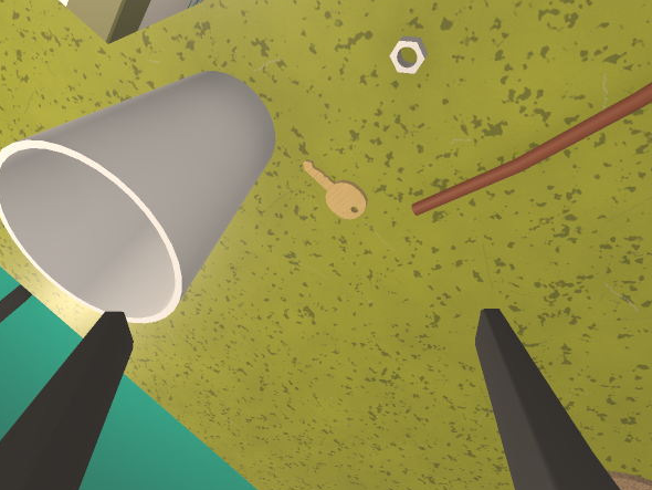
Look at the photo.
### Work out which of the nut at (x=399, y=59) and the surface at (x=243, y=470) is closer to the camera. Use a full sentence.
Between the nut at (x=399, y=59) and the surface at (x=243, y=470), the one closer to the camera is the nut at (x=399, y=59).

### Between the cup at (x=161, y=165) and the surface at (x=483, y=19), how far is it? Use a full sentence.
The estimated distance from the cup at (x=161, y=165) to the surface at (x=483, y=19) is 13.4 centimetres.

### What's the distance from my viewpoint to the cup at (x=161, y=165)? Use a full sentence.
As far as I can tell, the cup at (x=161, y=165) is 18.8 centimetres from the camera.

### What's the distance to the key at (x=339, y=193) from the camera position? Use a full sentence.
The key at (x=339, y=193) is at a depth of 27.1 centimetres.

### Distance of the surface at (x=207, y=457) from the lens? Use a full sentence.
The depth of the surface at (x=207, y=457) is 248.2 centimetres.

### Can you tell how far the surface at (x=41, y=314) is from the camera? Use a full sentence.
The distance from the camera to the surface at (x=41, y=314) is 222.8 centimetres.

### Q: distance between the surface at (x=448, y=465) and the nut at (x=399, y=59)? Use a full sentence.
Measured in 3D, the distance from the surface at (x=448, y=465) to the nut at (x=399, y=59) is 30.2 centimetres.

